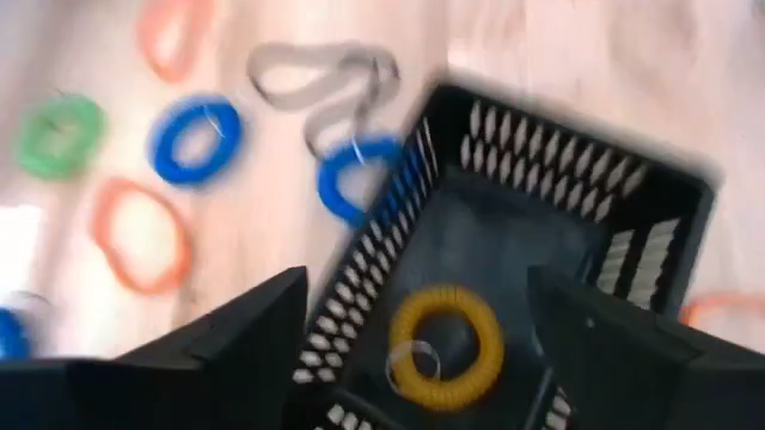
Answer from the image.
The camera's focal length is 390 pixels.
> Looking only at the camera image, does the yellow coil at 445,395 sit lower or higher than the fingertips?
In the camera image, the yellow coil at 445,395 appears lower than the fingertips.
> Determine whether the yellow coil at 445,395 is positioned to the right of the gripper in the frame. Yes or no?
yes
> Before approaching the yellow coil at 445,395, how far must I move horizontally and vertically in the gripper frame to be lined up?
In the tool frame, pointing the fingers straight at the yellow coil at 445,395 calls for a shift of 1.5 cm to the right and 7.2 cm down.
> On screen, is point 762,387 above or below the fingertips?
Point 762,387 appears below the fingertips in the image.
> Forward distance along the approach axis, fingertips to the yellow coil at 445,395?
Projected onto the approach axis, the distance from the fingertips to the yellow coil at 445,395 comes to 3.2 cm.
